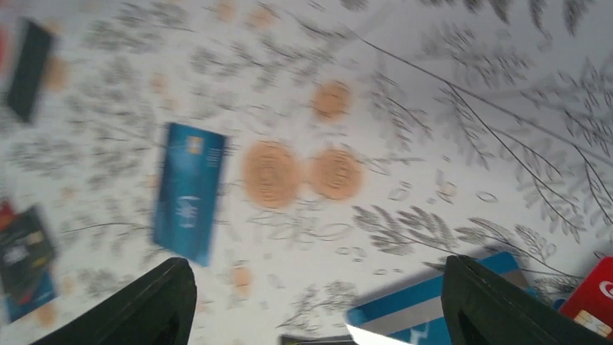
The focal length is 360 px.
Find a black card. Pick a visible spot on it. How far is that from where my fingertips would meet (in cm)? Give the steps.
Where the fingertips would meet: at (322, 276), depth ~ 9.5 cm
Black card: at (23, 91), depth ~ 31.0 cm
Forward = object depth - fingertip depth = 31.0 - 9.5 = 21.5 cm
Right of the fingertips ~ -26.0 cm
Down from the fingertips ~ -8.6 cm
Distance = sqrt(forward**2 + right**2 + down**2) = sqrt(21.5**2 + (-26.0)**2 + (-8.6)**2) = 34.8 cm
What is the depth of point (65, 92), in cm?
28.5
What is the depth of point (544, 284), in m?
0.148
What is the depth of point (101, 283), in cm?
26.8
